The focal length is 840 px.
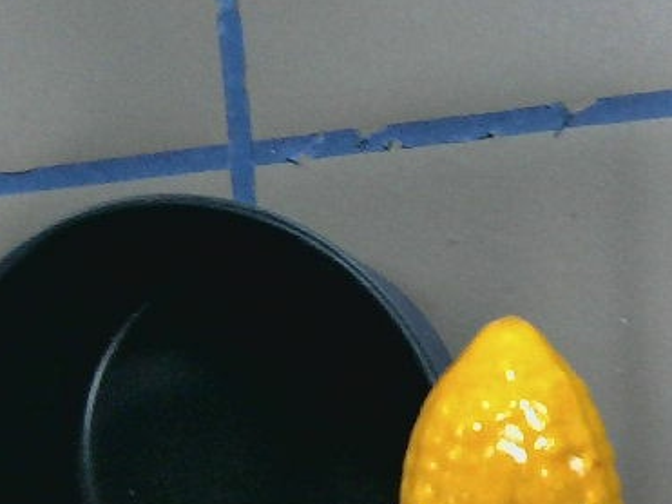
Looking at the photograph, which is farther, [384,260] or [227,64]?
[227,64]

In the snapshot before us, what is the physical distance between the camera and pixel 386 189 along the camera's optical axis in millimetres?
328

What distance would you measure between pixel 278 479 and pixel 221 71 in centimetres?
16.4

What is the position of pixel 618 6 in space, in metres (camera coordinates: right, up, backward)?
(0.106, 0.093, -0.309)

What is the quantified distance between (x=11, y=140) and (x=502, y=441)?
0.992ft

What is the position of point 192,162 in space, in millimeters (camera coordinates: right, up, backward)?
(-57, 36, -349)

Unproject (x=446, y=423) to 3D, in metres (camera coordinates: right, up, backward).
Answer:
(0.018, -0.027, -0.132)

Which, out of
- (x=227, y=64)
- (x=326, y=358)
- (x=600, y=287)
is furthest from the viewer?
(x=227, y=64)

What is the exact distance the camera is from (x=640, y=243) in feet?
0.990

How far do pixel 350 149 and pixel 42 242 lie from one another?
0.397ft

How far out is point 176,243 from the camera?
303 millimetres

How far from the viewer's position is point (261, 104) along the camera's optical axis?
34.3cm

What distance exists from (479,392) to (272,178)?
22.0 cm

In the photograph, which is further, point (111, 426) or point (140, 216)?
point (111, 426)

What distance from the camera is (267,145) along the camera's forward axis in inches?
13.45

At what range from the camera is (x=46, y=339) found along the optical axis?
317 mm

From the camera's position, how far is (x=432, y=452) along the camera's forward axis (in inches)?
5.17

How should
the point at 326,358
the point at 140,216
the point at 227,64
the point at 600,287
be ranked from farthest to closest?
the point at 227,64
the point at 326,358
the point at 600,287
the point at 140,216

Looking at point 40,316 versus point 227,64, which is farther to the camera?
point 227,64

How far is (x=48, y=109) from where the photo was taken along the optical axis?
14.48 inches

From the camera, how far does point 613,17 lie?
0.310 meters

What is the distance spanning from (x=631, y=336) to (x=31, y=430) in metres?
0.225

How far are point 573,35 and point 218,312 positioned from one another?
0.174m
